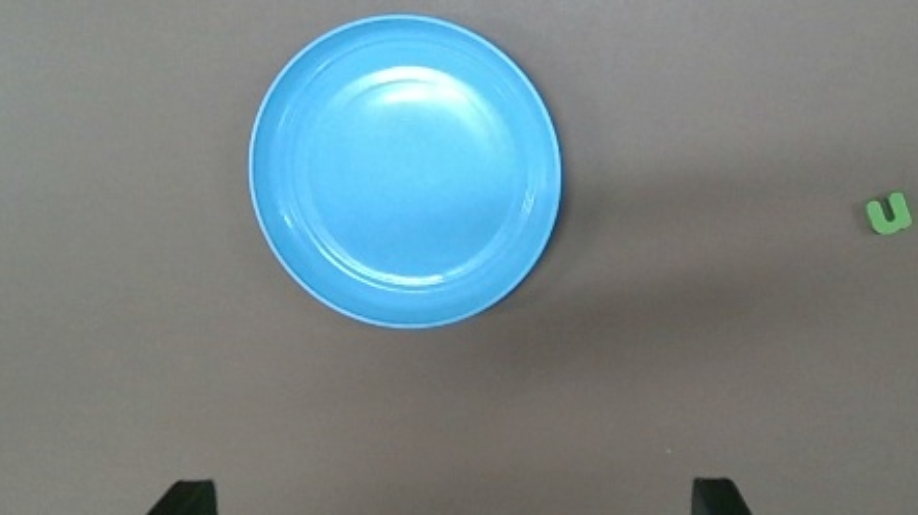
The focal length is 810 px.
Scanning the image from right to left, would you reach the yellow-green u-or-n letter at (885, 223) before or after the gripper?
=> before
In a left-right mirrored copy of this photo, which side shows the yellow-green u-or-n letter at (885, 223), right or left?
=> left
